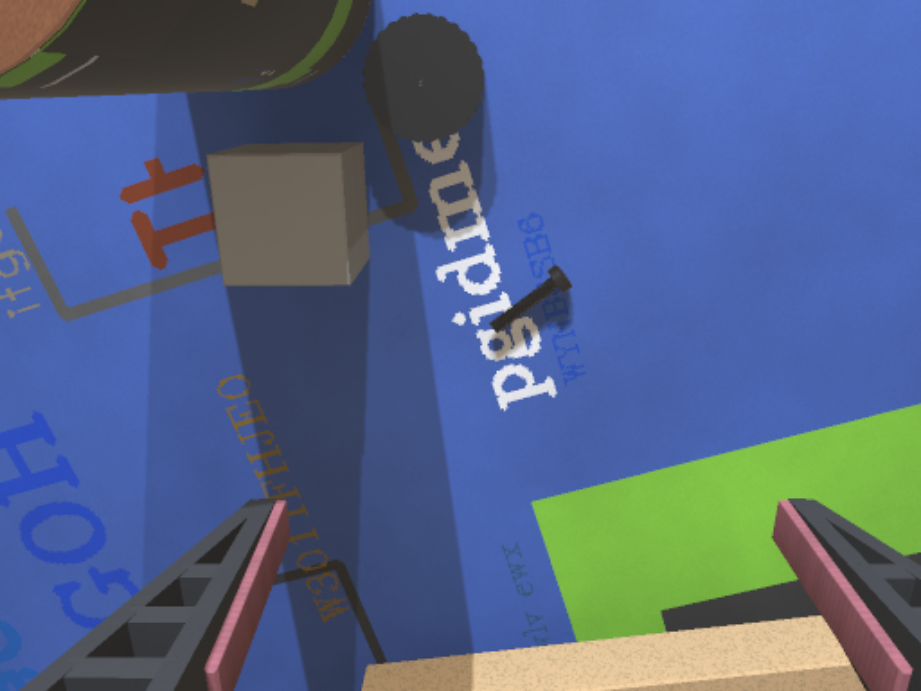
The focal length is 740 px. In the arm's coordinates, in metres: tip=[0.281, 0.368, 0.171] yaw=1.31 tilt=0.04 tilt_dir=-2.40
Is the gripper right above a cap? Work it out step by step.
Cap: pixel (423, 78)
Going straight down, the gripper lands at: (514, 320)
Gap right in the image ≈ -0.023 m
Gap up in the image ≈ 0.064 m
Image right, in the arm's axes = (cos(yaw), sin(yaw)) = (cos(1.31), sin(1.31)) = (0.258, 0.966)
Image up, in the arm's axes = (-sin(yaw), cos(yaw)) = (-0.966, 0.258)
Move = gap right × image right + gap up × image up = -0.023 × (0.258, 0.966) + 0.064 × (-0.966, 0.258) = (-0.068, -0.006) m
Target = tip + move = (0.281, 0.368) + (-0.068, -0.006) = (0.213, 0.362) m
Distance to move = √((-0.068)² + (-0.006)²) = 0.068 m
Lined up (within 0.02 m)? 0.068 ≥ 0.02, so no
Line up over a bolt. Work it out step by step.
Bolt: pixel (533, 297)
Going straight down, the gripper lands at: (514, 320)
Gap right in the image ≈ 0.005 m
Gap up in the image ≈ 0.009 m
Image right, in the arm's axes = (cos(yaw), sin(yaw)) = (cos(1.31), sin(1.31)) = (0.258, 0.966)
Image up, in the arm's axes = (-sin(yaw), cos(yaw)) = (-0.966, 0.258)
Move = gap right × image right + gap up × image up = 0.005 × (0.258, 0.966) + 0.009 × (-0.966, 0.258) = (-0.007, 0.007) m
Target = tip + move = (0.281, 0.368) + (-0.007, 0.007) = (0.274, 0.375) m
Distance to move = √((-0.007)² + 0.007²) = 0.010 m
Already lined up (within 0.02 m)? 0.010 < 0.02, so yes
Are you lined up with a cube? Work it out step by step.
Cube: pixel (290, 213)
Going straight down, the gripper lands at: (514, 320)
Gap right in the image ≈ -0.053 m
Gap up in the image ≈ 0.035 m
Image right, in the arm's axes = (cos(yaw), sin(yaw)) = (cos(1.31), sin(1.31)) = (0.258, 0.966)
Image up, in the arm's axes = (-sin(yaw), cos(yaw)) = (-0.966, 0.258)
Move = gap right × image right + gap up × image up = -0.053 × (0.258, 0.966) + 0.035 × (-0.966, 0.258) = (-0.047, -0.042) m
Target = tip + move = (0.281, 0.368) + (-0.047, -0.042) = (0.234, 0.326) m
Distance to move = √((-0.047)² + (-0.042)²) = 0.063 m
Lined up (within 0.02 m)? 0.063 ≥ 0.02, so no
